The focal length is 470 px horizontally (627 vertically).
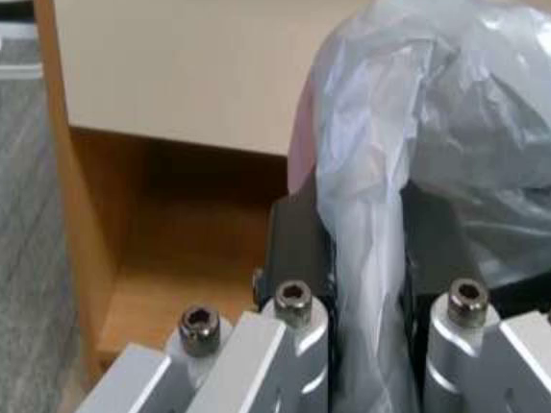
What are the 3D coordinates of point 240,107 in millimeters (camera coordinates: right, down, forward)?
(-25, -56, 351)

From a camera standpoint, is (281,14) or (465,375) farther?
(281,14)

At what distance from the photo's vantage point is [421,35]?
0.115m

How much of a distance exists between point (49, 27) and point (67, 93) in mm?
39

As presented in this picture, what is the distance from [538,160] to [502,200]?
15mm

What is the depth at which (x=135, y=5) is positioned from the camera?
0.311 metres

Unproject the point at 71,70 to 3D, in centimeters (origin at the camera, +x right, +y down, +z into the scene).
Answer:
(-14.2, -7.2, 33.7)

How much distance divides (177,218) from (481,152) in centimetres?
52.4

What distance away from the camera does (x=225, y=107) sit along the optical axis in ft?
1.151

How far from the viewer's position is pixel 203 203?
0.639 meters

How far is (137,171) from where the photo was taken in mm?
591

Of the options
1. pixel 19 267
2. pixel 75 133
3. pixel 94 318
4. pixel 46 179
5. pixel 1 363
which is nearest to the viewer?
pixel 75 133

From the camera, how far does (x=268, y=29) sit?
31.8cm

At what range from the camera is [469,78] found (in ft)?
0.379

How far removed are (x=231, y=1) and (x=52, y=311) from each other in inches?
16.83

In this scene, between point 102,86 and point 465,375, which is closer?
point 465,375

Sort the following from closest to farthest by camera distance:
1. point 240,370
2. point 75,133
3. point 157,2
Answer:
point 240,370, point 157,2, point 75,133

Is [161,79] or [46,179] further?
[46,179]

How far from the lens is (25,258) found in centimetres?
64.1

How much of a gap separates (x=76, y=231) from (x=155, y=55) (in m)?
0.149

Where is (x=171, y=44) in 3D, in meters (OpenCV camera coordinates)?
(-0.071, -0.084, 0.326)

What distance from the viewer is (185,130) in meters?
0.361

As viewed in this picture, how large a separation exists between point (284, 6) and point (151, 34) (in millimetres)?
91
